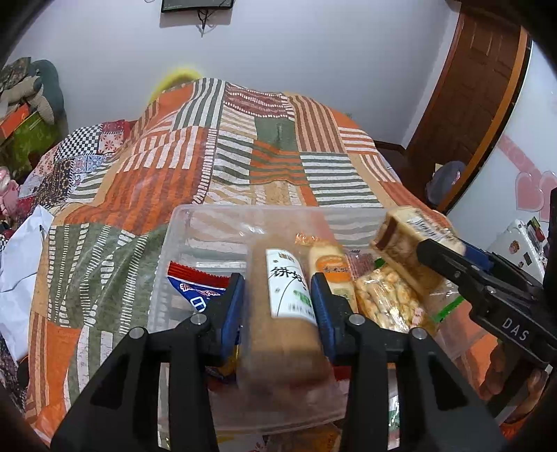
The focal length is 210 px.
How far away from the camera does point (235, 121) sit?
0.419 meters

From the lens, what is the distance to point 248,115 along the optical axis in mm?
463

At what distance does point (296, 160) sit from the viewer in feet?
1.495

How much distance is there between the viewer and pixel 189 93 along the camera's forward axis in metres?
0.465

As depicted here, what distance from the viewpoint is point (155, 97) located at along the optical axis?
99.3 centimetres

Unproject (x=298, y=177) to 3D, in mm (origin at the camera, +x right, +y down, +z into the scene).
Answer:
(39, -93, 419)

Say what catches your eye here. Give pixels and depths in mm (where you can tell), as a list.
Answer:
- white label [285,313]
- clear plastic rectangular bin [195,223]
- red-and-blue packet [195,289]: 123 mm
- orange-labelled pastry pack [331,268]: 157 mm

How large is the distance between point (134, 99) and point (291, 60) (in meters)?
1.041

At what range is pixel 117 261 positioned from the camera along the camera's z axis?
0.159 meters

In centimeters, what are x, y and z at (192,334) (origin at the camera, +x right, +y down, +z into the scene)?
(-3.1, 4.0, 6.6)

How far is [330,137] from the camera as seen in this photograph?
1.666 feet

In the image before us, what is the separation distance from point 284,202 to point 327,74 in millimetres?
1390

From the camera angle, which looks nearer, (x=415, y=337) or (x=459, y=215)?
(x=415, y=337)

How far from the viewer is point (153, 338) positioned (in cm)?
6.5

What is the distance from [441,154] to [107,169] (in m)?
2.239

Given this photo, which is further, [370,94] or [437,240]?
[370,94]

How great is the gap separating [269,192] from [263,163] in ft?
0.328

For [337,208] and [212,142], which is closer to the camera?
[337,208]
